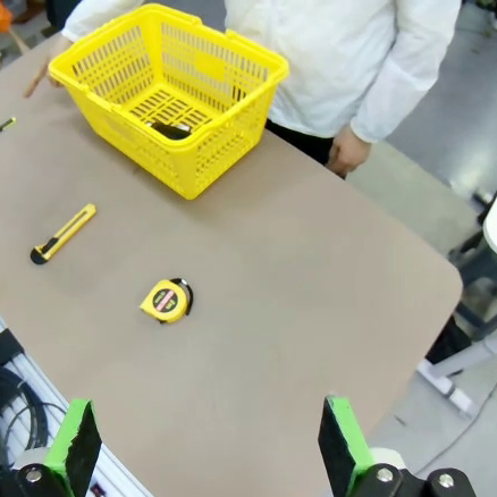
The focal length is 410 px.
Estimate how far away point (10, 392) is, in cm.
72.1
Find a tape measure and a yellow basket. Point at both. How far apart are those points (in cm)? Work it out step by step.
Tape measure: at (168, 301), depth ~ 61.2 cm
Yellow basket: at (156, 67), depth ~ 78.0 cm
Offset across the image ~ 48.0 cm
Depth offset = 78.0 - 61.2 = 16.8 cm
Straight-line distance = sqrt(offset across the image**2 + depth offset**2) = sqrt(48.0**2 + 16.8**2) = 50.9 cm
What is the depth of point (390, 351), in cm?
58.0
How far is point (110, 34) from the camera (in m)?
0.660
